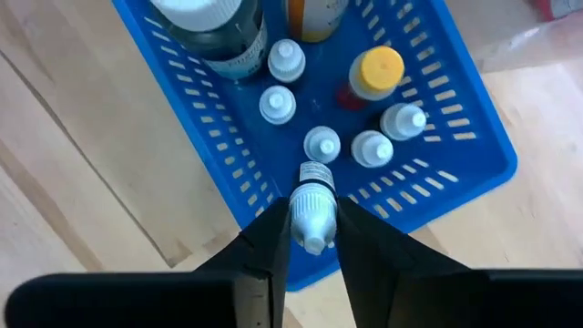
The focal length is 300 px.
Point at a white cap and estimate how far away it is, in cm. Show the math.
Pixel: (278, 99)
Endpoints: (259, 105), (295, 105)
Size in pixels = 295 − 259 = 36 px
Actual size ≈ 1.6 cm
Distance from the camera = focal length × actual size ÷ size in pixels = 300 × 1.6 ÷ 36 = 13.3 cm
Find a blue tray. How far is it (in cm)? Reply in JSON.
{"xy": [448, 165], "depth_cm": 14.4}
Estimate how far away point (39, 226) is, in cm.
18.1
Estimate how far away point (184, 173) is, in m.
0.178
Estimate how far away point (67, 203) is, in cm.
17.9
